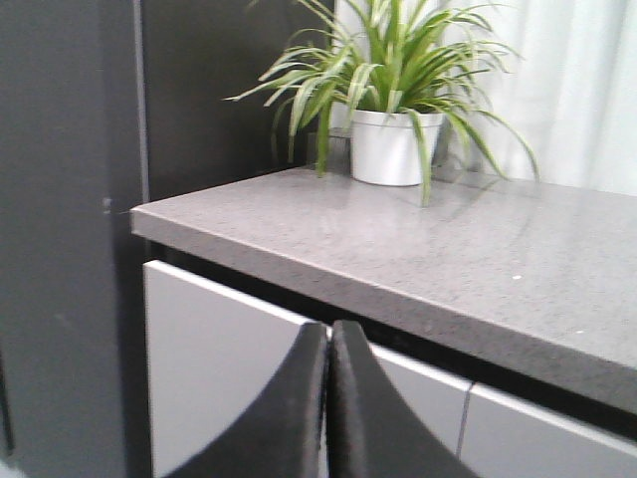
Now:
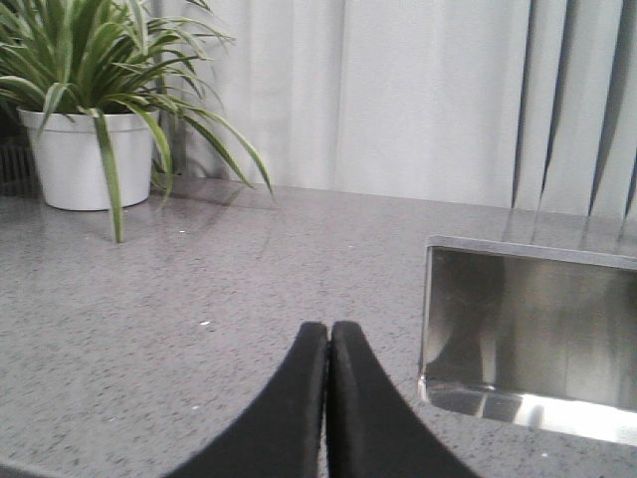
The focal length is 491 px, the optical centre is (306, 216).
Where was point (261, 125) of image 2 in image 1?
[521, 127]
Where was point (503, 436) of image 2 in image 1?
out of view
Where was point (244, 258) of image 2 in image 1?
[525, 228]
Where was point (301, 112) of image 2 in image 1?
[564, 116]
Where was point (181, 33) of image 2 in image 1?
[479, 52]
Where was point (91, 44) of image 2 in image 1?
[412, 62]
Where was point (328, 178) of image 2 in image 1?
[584, 177]
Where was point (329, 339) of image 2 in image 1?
on the gripper
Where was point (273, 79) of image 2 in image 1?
[540, 87]
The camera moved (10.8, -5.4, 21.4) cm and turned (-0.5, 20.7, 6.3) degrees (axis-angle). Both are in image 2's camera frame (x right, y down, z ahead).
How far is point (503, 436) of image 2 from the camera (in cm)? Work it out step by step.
Match in image 1: out of view, so can't triangulate
Depth ≈ 28.5 cm
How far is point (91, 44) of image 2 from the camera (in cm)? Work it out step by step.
Match in image 1: (412, 62)
Lens distortion: small
Without the rotation = (412, 62) rotated by (0.5, -20.7, -6.3) degrees = (215, 57)
Disparity in x = 215 - 91 = 124 px
Pixels from centre = 215 - 306 = -91 px
Depth = (focal length * move right - pixels from centre * move ahead) / disparity = (491 * 10.8 - (-91) * 21.4) / 124 = (5302.8 - (-1947.4)) / 124 = 7250.2 / 124 = 58.5 cm
